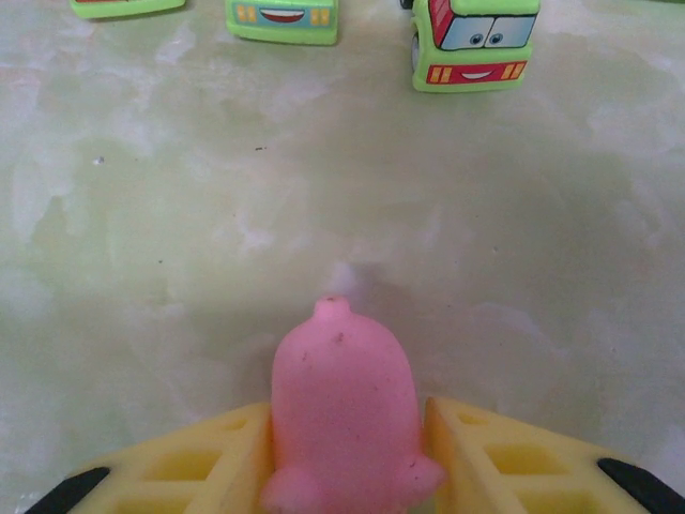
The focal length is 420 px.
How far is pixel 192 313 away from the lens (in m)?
0.10

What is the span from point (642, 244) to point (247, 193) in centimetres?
10.4

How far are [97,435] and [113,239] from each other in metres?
0.05

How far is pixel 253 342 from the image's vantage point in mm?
102

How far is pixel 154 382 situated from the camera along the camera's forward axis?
100 mm

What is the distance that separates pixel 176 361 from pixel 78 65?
0.288 ft

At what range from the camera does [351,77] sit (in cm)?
11.6

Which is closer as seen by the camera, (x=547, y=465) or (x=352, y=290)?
(x=547, y=465)

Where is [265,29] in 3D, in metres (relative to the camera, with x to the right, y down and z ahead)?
(-0.021, -0.061, 0.111)

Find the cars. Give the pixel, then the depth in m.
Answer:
(473, 41), 0.098 m

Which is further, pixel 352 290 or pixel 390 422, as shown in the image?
pixel 352 290

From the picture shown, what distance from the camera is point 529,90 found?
0.12m

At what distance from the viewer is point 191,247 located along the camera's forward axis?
107mm

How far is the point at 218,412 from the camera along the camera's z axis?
0.10 meters

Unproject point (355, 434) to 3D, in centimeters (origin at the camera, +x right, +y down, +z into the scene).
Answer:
(0.2, 3.3, 7.7)

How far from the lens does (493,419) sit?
0.257 ft

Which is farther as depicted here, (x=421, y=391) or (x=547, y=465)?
(x=421, y=391)

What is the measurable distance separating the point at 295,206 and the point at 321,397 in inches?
2.01
